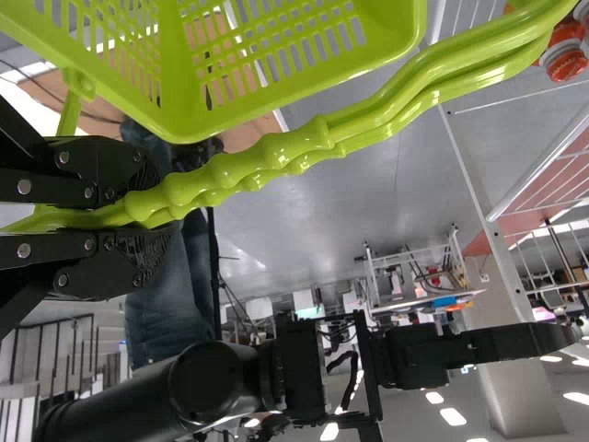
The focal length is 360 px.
The basket handle located at 267,157 has a depth from the camera of 14.2 centimetres.
Measured from the camera, point 148,294 is 106.5 centimetres away.
The depth at point 203,62 is 34.2 centimetres.
The depth of point 92,282 is 15.5 centimetres.
The camera is separated from point 177,401 by 33.1 centimetres.
Seen from the camera, point 154,411 lies at a depth of 33.6 centimetres.
